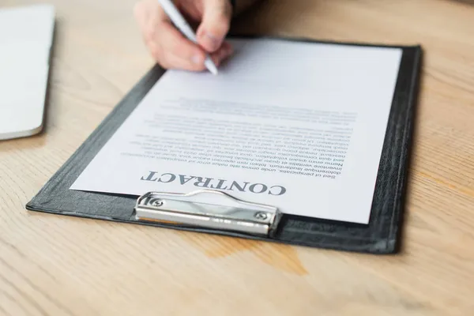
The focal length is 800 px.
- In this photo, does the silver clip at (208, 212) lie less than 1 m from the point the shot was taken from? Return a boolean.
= True
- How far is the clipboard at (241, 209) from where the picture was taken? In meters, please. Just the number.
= 0.530
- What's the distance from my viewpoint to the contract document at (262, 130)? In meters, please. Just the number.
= 0.608
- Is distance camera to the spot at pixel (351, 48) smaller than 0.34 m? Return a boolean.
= False
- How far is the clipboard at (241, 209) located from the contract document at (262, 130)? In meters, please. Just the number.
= 0.097
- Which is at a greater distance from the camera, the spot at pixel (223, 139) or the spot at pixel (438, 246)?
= spot at pixel (223, 139)
